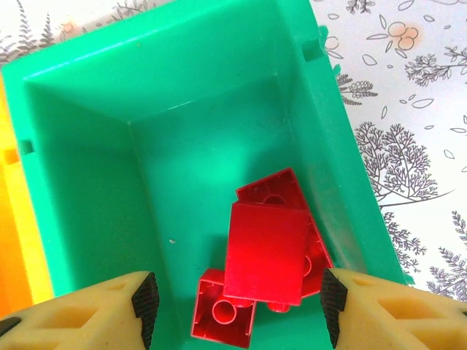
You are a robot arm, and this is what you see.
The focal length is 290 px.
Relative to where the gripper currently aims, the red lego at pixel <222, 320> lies 0.8 cm to the left and 6.1 cm down.
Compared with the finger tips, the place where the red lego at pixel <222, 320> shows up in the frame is lower.
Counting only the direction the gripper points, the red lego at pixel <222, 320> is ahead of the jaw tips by 3.3 cm.
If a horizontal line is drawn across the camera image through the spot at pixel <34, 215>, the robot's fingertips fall below it.
